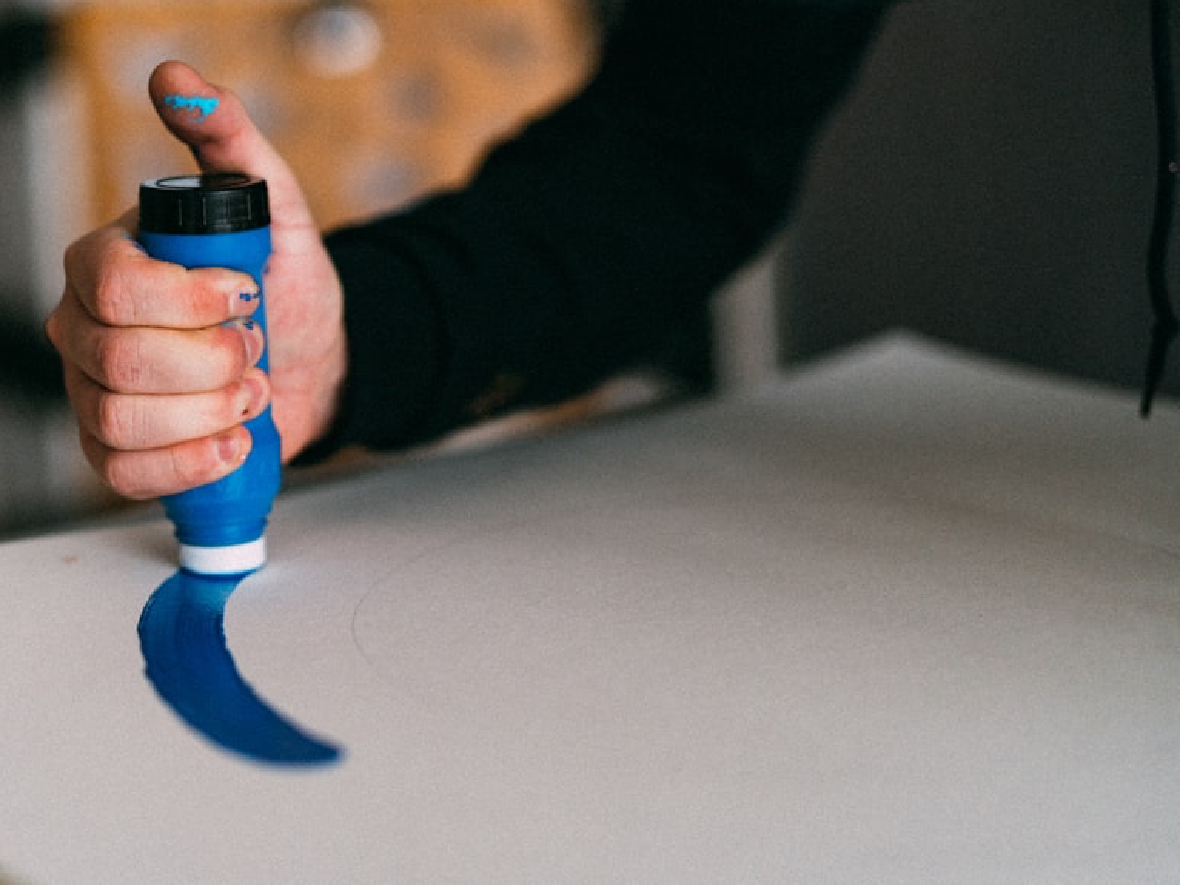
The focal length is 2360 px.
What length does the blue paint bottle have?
12.4 cm.
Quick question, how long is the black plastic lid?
Somewhere around 4.0 cm.
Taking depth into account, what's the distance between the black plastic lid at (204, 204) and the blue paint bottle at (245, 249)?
Approximately 2.1 cm.
